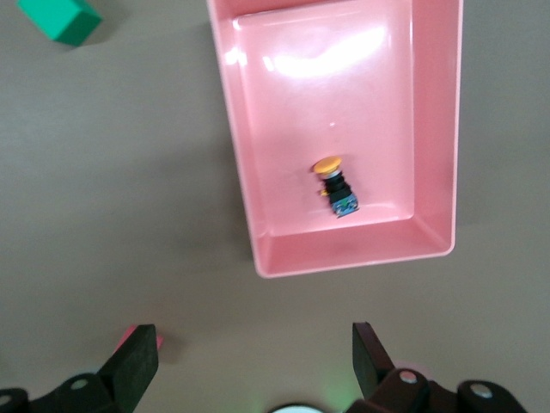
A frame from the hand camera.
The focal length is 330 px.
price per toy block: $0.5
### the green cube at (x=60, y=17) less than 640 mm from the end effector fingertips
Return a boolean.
true

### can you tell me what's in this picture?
a pink bin with a small toy-like object inside sits on a grey surface, with a green block in the corner and black gripper fingers at the bottom.

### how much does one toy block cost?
one toy block costs $0.5.

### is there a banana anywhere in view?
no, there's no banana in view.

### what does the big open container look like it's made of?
it looks like it's made of shiny plastic.

